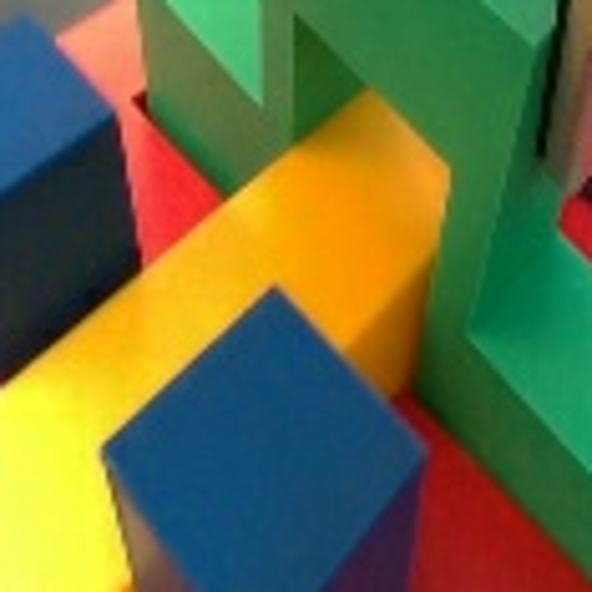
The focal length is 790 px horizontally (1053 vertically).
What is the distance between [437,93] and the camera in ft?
0.402

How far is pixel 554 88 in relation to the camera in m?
0.108

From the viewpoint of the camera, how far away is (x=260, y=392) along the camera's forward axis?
10.8 centimetres

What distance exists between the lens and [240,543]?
0.098 metres

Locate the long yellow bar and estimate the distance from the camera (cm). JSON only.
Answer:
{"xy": [129, 351], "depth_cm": 14.5}

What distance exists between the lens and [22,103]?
0.455 ft

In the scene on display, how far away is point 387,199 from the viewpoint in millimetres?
160

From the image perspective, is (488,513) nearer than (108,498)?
No

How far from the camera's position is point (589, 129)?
0.359ft

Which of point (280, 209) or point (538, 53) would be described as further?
point (280, 209)

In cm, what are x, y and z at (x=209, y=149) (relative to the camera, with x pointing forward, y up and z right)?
(19.5, 2.7, -2.1)

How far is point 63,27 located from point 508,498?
9.61 inches

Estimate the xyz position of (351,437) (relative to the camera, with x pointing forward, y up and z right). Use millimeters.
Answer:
(105, -14, 7)

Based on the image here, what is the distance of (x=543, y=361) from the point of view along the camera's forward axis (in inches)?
5.55

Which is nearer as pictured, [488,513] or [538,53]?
[538,53]

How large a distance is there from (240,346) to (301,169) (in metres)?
0.057

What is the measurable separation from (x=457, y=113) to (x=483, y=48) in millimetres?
12

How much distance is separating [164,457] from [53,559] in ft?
0.110
